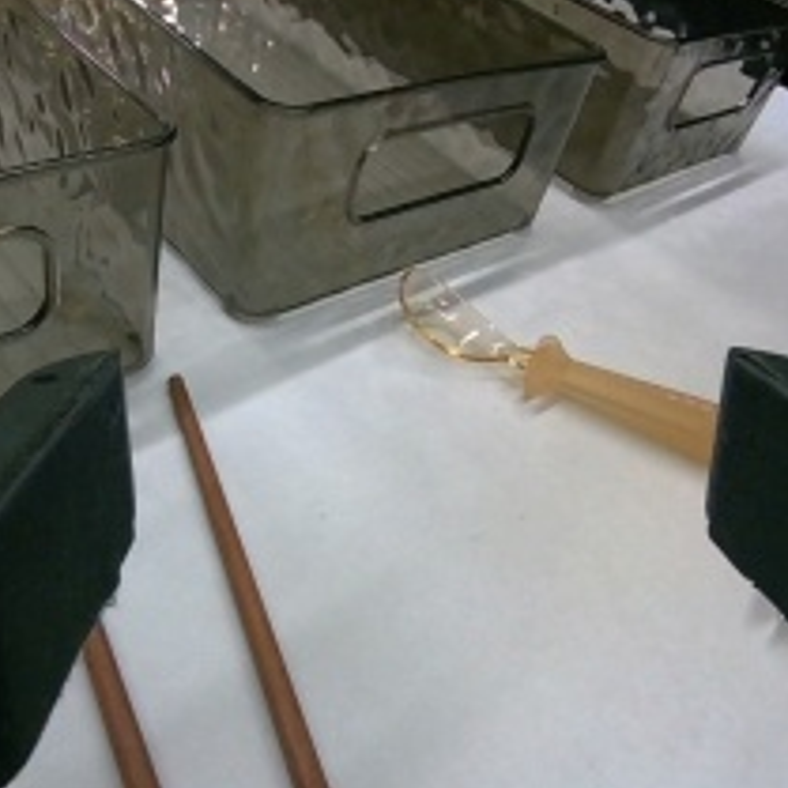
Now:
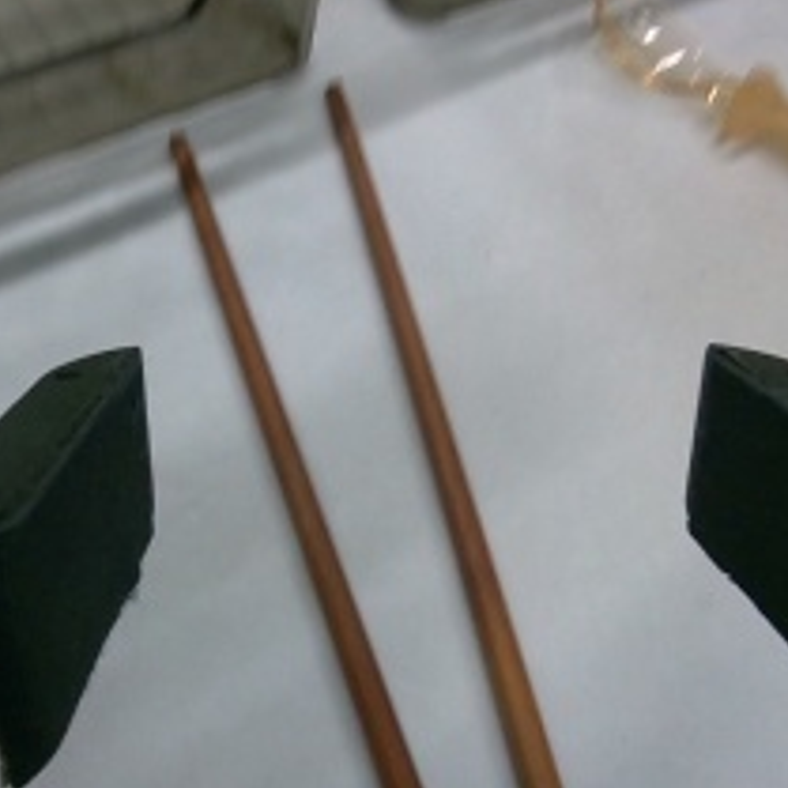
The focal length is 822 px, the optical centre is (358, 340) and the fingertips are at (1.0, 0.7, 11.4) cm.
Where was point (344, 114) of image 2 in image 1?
[184, 401]
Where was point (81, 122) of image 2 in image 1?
out of view
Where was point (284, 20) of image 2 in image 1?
[127, 325]
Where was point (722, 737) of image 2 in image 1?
out of view
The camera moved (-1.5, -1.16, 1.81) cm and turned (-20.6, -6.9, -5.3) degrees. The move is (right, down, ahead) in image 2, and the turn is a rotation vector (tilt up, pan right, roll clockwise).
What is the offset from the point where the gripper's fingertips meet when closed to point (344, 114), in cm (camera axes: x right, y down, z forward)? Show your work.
Same point in image 1: (184, 401)
Lens distortion: small
Without the rotation = (184, 401) rotated by (20.6, 6.9, 5.3) degrees = (290, 88)
Shift in x = 290 - 344 = -54 px
Pixels from centre = 290 - 358 = -68 px
Depth = (focal length * move right - pixels from centre * move ahead) / shift = (822 * (-1.5) - (-68) * 1.81) / (-54) = (-1233 - (-123.08)) / (-54) = -1109.92 / (-54) = 20.6 cm
Right of the camera = (x - centre x) * depth / focal length = (344 - 358) * 20.6 / 822 = -0.4 cm
Down from the camera = (y - centre y) * depth / focal length = (114 - 340) * 20.6 / 822 = -5.7 cm
From the fingertips = (right, down, depth) - fingertips = (-0.4, -5.7, 20.6) - (1.0, 0.7, 11.4) = (-1.4, -6.4, 9.2) cm
Between the fingers? no
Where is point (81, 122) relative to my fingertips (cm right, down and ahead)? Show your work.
Same point in image 1: out of view, so can't triangulate
Estimated depth ≈ 18.2 cm
Right of the camera = (x - centre x) * depth / focal length = (81 - 358) * 18.2 / 822 = -6.1 cm
Down from the camera = (y - centre y) * depth / focal length = (122 - 340) * 18.2 / 822 = -4.8 cm
From the fingertips = (right, down, depth) - fingertips = (-6.1, -4.8, 18.2) - (1.0, 0.7, 11.4) = (-7.1, -5.5, 6.8) cm
Between the fingers? no
